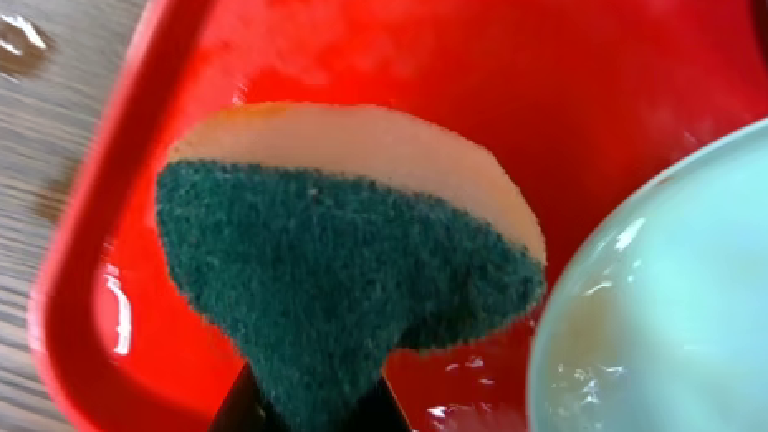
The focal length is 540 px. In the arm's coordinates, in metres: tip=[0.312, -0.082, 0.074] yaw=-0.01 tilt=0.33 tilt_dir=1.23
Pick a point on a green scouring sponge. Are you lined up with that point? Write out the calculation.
Green scouring sponge: pixel (351, 234)
Where the gripper would land: (309, 362)
Gap right in the picture ≈ 0.003 m
Gap up in the picture ≈ 0.029 m
Picture right, in the arm's axes = (cos(yaw), sin(yaw)) = (cos(-0.01), sin(-0.01)) = (1.000, -0.010)
Picture up, in the arm's axes = (-sin(yaw), cos(yaw)) = (0.010, 1.000)
Move = gap right × picture right + gap up × picture up = 0.003 × (1.000, -0.010) + 0.029 × (0.010, 1.000) = (0.003, 0.029) m
Goal = tip + move = (0.312, -0.082) + (0.003, 0.029) = (0.315, -0.053) m
Length of the move = √(0.003² + 0.029²) = 0.029 m
Lined up (within 0.02 m)? 0.029 ≥ 0.02, so no
